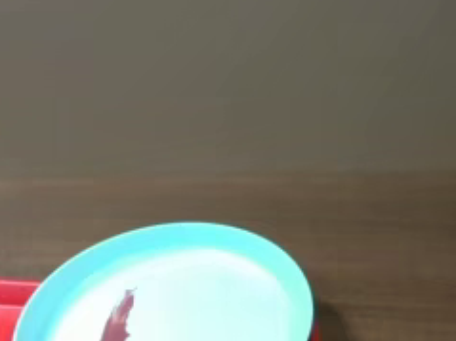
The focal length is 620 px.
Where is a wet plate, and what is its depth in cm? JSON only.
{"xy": [163, 330], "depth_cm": 39.9}
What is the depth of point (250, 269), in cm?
43.9
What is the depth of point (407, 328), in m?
0.403
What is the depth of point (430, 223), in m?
0.525
